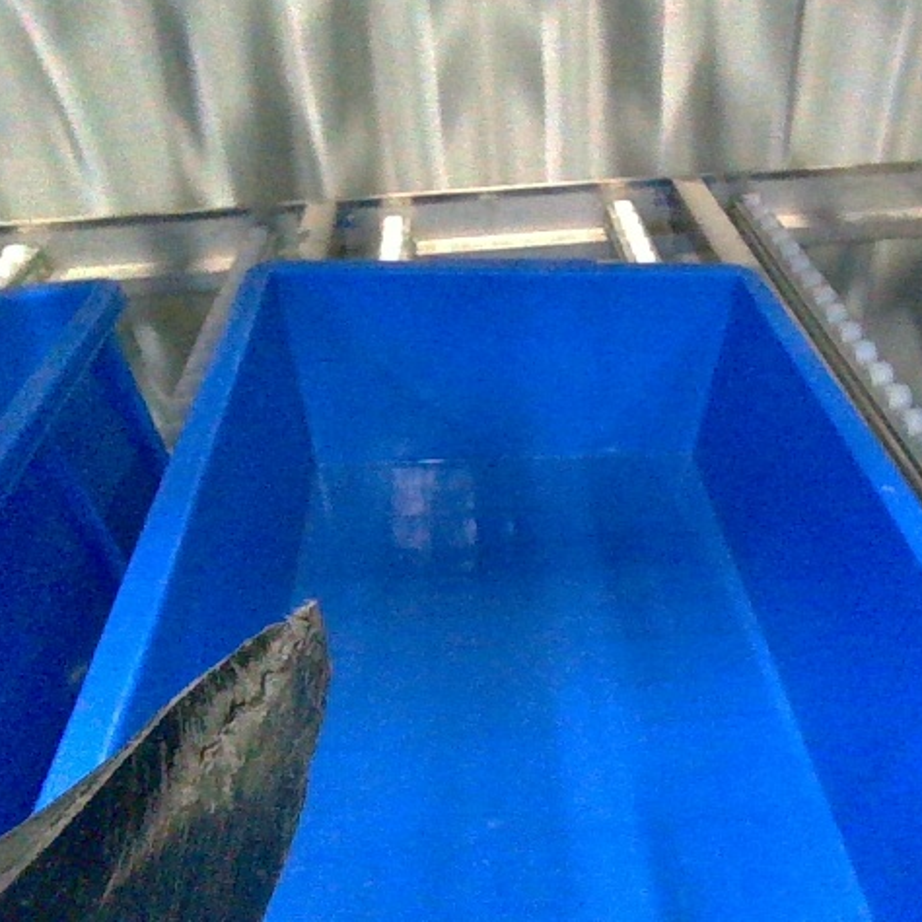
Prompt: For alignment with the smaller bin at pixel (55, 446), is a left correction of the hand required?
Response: yes

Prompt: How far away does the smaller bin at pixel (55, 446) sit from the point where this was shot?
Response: about 38.9 cm

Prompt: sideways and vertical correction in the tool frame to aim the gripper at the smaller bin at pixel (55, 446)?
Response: left: 27.1 cm, down: 11.7 cm

